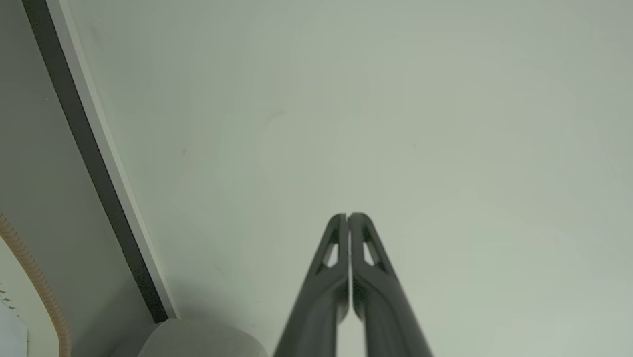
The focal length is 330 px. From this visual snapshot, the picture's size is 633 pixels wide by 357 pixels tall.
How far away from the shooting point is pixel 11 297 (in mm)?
396

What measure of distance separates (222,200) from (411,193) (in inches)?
14.73

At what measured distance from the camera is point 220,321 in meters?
0.85

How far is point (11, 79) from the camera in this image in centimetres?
51.1

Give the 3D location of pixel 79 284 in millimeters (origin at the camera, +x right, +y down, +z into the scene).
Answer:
(-454, 204, 635)

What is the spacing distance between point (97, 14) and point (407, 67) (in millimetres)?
487

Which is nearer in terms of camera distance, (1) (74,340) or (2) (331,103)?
(2) (331,103)

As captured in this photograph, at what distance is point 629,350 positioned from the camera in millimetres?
748

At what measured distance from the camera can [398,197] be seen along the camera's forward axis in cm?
62.3

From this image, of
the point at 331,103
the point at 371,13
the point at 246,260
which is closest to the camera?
the point at 371,13

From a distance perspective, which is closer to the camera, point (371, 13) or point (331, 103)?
point (371, 13)

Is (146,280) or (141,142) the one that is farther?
(146,280)

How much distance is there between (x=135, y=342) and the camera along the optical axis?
0.67 meters

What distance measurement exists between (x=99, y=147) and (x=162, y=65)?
8.15 inches

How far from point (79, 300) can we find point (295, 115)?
54.3 cm

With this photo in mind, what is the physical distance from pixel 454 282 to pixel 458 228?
0.15 meters

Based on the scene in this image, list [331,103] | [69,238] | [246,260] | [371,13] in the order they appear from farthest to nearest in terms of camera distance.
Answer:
[246,260] > [69,238] > [331,103] > [371,13]

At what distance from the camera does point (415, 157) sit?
580mm

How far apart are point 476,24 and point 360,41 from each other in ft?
0.57

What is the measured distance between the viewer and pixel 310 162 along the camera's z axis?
607 millimetres

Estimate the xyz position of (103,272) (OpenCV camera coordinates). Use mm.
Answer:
(-447, 197, 698)

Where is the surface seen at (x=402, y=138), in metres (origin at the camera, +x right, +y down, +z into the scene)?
(0.152, -0.071, 0.567)

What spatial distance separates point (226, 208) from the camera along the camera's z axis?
678mm
